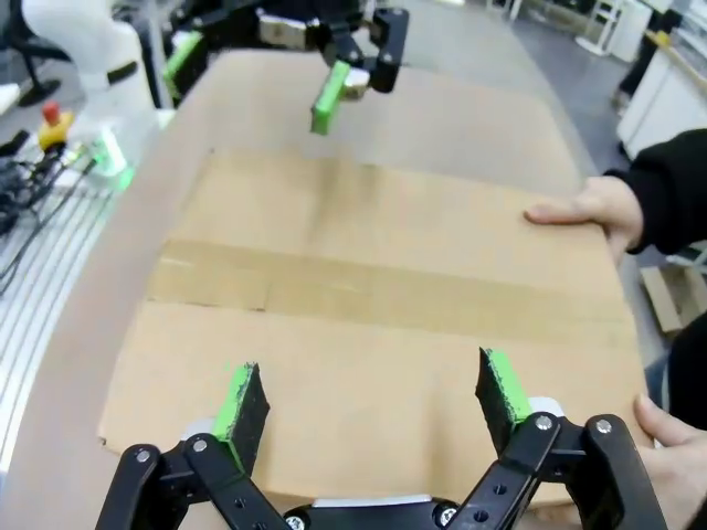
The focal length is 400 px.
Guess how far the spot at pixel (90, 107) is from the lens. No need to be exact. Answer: 0.50 m.
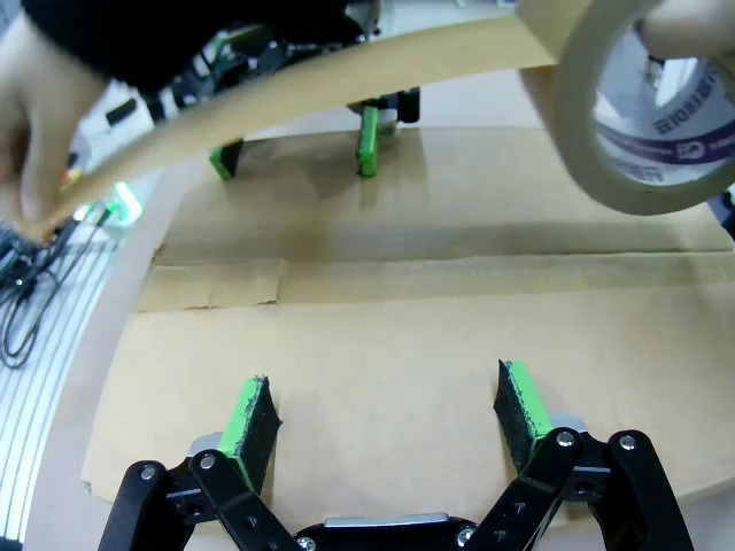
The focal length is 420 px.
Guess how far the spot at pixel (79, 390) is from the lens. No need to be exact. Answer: 0.28 m.
